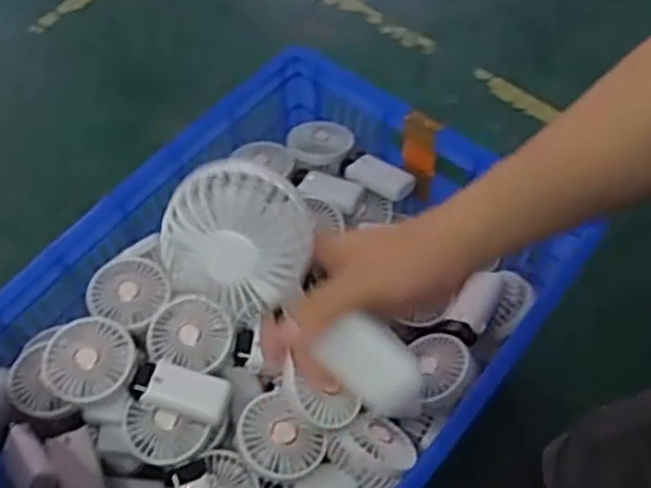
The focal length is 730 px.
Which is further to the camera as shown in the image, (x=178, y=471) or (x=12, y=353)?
(x=12, y=353)

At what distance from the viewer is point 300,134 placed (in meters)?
1.023

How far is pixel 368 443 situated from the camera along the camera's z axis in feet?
2.269

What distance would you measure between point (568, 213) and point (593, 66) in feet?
5.291

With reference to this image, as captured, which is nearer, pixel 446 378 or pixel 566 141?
pixel 566 141

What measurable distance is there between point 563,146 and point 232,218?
0.186 meters

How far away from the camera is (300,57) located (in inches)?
39.41

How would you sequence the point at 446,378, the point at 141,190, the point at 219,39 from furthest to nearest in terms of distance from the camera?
the point at 219,39 → the point at 141,190 → the point at 446,378

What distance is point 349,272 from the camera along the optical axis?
42.9 cm

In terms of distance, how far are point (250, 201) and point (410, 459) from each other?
39.3 centimetres

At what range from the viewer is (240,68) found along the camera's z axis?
6.135 ft

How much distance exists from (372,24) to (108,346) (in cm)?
124.7

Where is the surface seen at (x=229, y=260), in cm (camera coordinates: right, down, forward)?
(-5.6, 1.0, 41.7)

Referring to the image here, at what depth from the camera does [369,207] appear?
0.955 meters

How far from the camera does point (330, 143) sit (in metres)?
1.014

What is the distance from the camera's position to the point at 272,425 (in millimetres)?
708

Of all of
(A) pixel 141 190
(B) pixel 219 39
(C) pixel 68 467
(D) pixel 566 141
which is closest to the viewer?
(D) pixel 566 141

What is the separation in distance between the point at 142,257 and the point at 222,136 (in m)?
0.231

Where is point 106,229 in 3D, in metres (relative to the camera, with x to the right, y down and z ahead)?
(-0.269, -0.018, 0.880)

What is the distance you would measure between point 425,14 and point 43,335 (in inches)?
52.31

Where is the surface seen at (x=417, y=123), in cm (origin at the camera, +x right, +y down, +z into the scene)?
(11.6, -15.3, 95.4)

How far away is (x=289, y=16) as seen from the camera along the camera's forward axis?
73.27 inches
